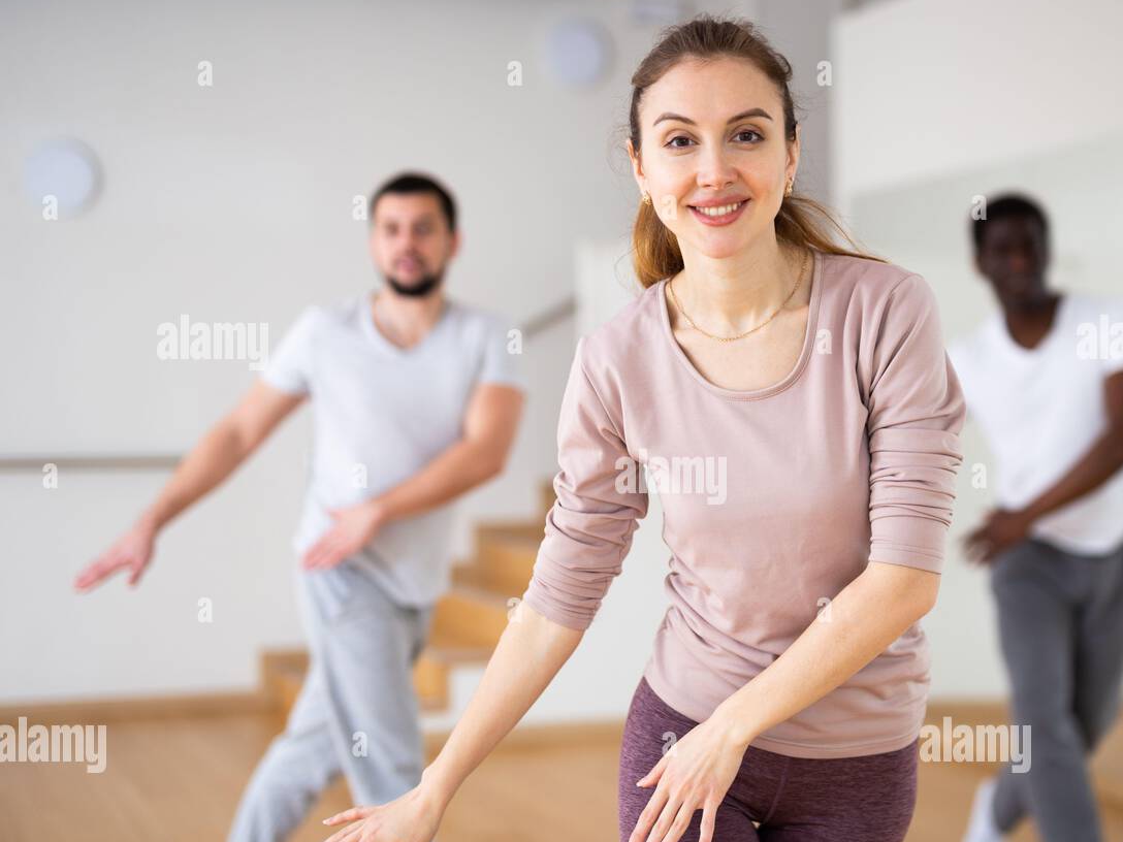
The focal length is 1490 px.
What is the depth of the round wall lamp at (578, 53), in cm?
630.9
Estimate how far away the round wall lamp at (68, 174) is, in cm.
564.5
